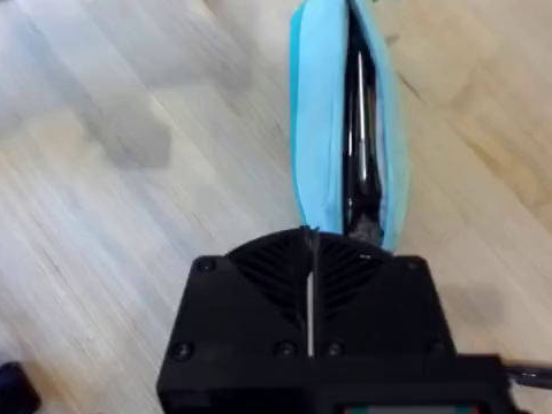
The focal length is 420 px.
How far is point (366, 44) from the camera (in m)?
0.296
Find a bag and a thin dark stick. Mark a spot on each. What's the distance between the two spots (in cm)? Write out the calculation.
Bag: at (313, 104), depth ≈ 31.5 cm
Thin dark stick: at (542, 376), depth ≈ 32.4 cm
Difference across the image ≈ 27.3 cm
Depth difference = 32.4 - 31.5 = 0.9 cm
Distance = √(difference across the image² + depth difference²) = √(27.3² + 0.9²) = 27.3 cm
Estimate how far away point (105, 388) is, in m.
0.340
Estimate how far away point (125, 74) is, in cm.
38.3
